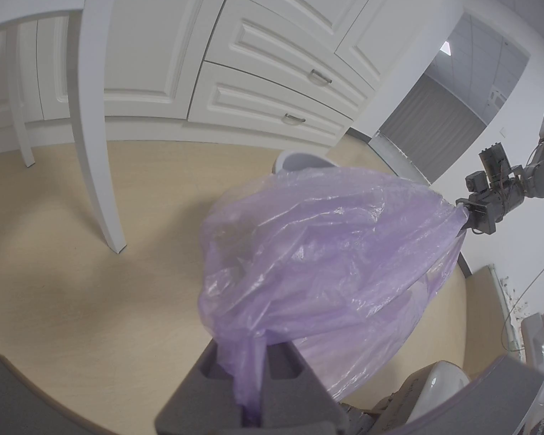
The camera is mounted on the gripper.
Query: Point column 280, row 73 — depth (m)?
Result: 0.479 m
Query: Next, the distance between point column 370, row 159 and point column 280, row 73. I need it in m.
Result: 1.609 m
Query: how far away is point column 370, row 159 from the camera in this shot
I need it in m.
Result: 1.744 m
